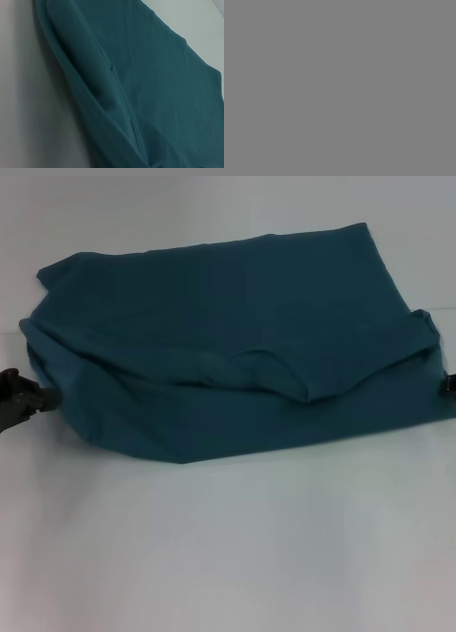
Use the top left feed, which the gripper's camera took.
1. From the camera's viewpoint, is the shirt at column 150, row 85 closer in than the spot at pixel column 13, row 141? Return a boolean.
false
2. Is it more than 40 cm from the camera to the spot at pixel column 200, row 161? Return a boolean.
true
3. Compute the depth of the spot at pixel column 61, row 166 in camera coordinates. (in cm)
26 cm
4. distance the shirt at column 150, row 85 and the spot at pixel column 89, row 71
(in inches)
7 in
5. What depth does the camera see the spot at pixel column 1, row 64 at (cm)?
26 cm
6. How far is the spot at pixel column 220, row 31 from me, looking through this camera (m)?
0.95 m
